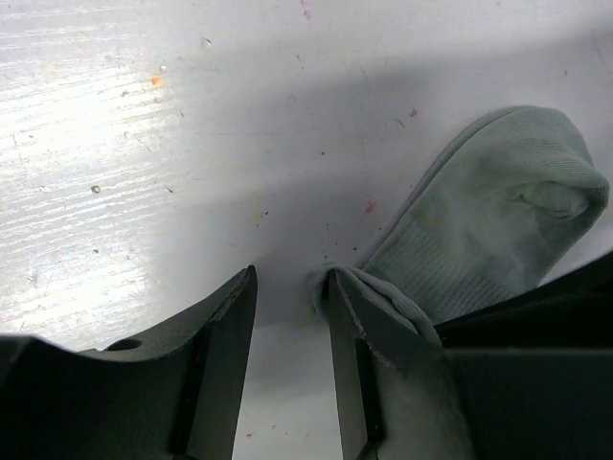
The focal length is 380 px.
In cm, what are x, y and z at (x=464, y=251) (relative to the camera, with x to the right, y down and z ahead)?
(7.0, 0.8, 16.4)

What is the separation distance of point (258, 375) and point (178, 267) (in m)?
0.06

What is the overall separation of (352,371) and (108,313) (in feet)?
0.36

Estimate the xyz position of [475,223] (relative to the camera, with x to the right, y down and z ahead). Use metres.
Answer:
(0.075, -0.004, 0.163)

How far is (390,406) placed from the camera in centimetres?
5.4

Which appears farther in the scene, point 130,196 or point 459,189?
point 459,189

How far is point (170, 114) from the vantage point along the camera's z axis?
131mm

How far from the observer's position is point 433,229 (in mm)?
161

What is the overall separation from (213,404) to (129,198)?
0.08 meters

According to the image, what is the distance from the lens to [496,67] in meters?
0.15

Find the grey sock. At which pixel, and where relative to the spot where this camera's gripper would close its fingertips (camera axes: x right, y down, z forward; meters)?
[488, 212], offset (0.086, -0.027, 0.014)

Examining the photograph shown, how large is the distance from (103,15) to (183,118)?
0.127 feet

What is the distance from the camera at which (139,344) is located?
73 millimetres

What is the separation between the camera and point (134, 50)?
124mm

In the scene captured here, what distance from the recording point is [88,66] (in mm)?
122

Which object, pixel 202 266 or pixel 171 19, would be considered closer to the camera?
pixel 171 19

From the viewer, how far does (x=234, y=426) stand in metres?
0.11

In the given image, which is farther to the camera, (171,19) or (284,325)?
(284,325)
